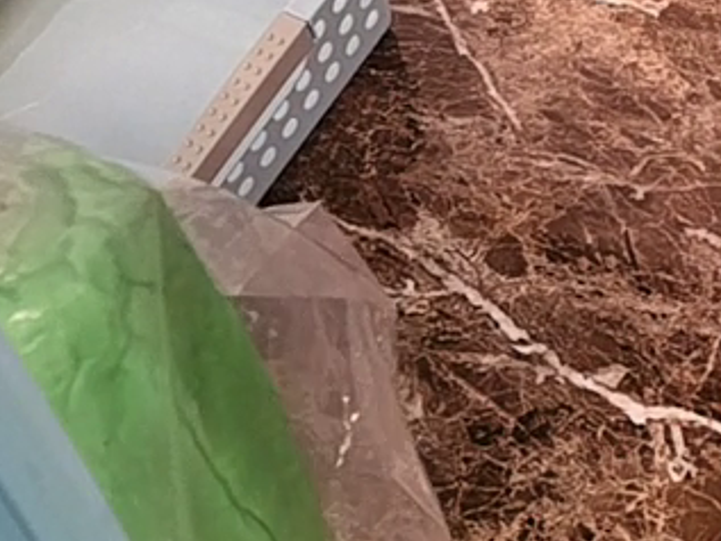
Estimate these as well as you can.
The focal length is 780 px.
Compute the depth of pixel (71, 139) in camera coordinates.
It's roughly 34.4cm from the lens.
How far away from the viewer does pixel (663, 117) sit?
Depth: 30.6cm.
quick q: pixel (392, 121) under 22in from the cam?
yes
